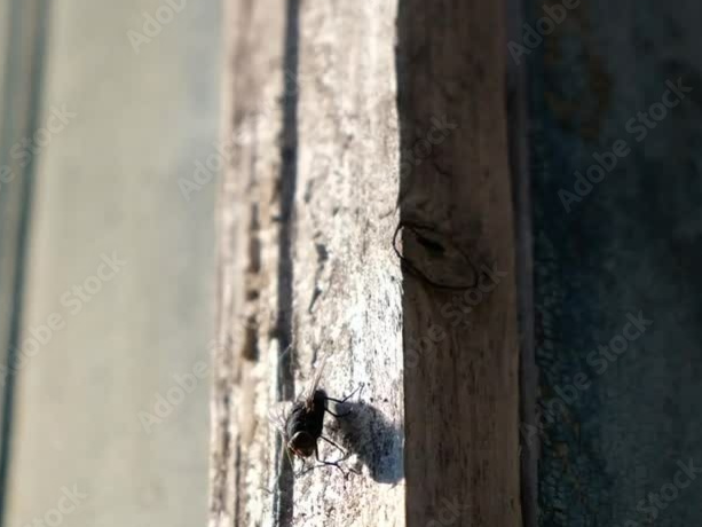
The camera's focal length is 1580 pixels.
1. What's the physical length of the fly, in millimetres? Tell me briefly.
From one end to the other, the fly is roughly 10 millimeters.
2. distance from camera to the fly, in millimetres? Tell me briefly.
The fly has a depth from the camera of 149 millimeters.
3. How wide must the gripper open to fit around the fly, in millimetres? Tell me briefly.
The fly is roughly 6 millimeters across.
